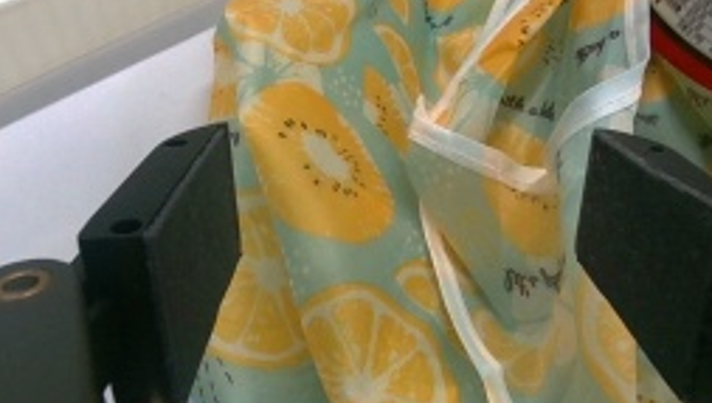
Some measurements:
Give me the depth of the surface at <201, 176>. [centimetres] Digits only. 9.2
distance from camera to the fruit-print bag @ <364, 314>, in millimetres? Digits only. 146
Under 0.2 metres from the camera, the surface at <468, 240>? Yep
